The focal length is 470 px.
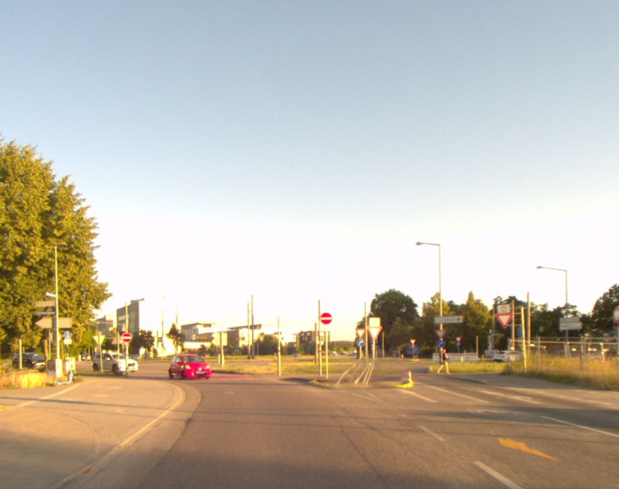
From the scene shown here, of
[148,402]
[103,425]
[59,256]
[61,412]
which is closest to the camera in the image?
[103,425]

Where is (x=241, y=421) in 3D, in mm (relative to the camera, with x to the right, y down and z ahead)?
(-1592, 4060, 10281)

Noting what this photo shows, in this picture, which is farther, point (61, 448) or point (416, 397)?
point (416, 397)

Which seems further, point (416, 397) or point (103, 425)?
point (416, 397)

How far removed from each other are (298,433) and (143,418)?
171 inches

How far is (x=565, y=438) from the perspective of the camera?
836cm

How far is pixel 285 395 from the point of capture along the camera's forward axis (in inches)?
649

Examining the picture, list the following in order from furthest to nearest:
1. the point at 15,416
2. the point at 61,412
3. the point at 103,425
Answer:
the point at 61,412
the point at 15,416
the point at 103,425

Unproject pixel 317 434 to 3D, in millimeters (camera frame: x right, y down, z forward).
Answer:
(143, 3607, 8568)

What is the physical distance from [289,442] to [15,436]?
5252mm

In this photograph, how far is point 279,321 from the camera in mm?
28408

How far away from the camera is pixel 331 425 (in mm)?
9687

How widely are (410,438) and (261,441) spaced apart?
8.93 ft

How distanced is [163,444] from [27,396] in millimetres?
11033

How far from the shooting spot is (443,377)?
28.1 m

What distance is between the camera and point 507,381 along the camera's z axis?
2219 centimetres

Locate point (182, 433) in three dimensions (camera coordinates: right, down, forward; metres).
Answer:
(-2.59, 3.77, 8.80)

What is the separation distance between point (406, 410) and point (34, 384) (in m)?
16.7

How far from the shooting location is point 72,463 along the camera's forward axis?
611 centimetres

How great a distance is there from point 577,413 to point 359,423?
5.97 meters

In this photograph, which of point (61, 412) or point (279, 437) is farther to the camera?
point (61, 412)

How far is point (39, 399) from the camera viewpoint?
574 inches

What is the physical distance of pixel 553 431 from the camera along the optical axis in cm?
910
